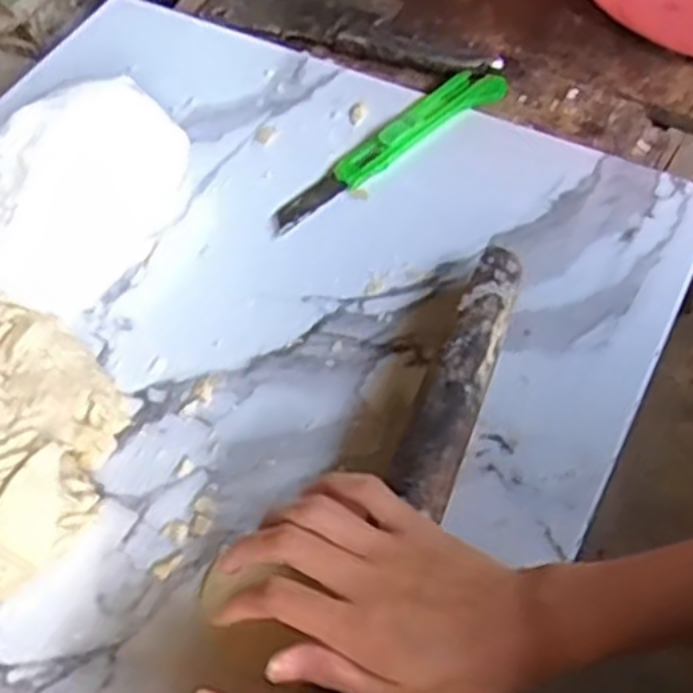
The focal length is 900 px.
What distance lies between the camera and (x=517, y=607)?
15.21 inches

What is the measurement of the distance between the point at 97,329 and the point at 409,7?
0.366m

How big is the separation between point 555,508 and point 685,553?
0.097 metres

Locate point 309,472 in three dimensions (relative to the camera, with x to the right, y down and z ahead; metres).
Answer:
(-0.018, 0.067, 0.494)

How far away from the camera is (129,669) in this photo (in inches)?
17.92

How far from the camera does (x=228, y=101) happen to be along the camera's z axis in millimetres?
661

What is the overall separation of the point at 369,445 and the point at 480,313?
95 mm

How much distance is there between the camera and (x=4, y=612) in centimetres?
47.7

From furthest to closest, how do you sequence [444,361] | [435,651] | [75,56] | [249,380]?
[75,56], [249,380], [444,361], [435,651]

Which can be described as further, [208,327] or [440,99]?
[440,99]

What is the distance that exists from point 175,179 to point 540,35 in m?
0.302

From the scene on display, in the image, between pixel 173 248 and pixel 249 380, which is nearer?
pixel 249 380

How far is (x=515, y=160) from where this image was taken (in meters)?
0.606

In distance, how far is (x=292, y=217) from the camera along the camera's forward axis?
0.587m

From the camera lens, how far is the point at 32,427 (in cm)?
48.6

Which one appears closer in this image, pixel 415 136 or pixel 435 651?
pixel 435 651

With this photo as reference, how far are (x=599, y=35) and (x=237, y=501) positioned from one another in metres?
0.448

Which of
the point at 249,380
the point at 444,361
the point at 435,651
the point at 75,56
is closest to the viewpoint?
the point at 435,651

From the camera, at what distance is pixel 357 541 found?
0.408 m

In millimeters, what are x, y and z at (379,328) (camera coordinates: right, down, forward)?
(20, -11, 540)

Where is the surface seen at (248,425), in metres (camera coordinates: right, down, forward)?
(-0.052, 0.043, 0.514)

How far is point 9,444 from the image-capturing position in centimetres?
47.4

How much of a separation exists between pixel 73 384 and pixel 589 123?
38.2cm
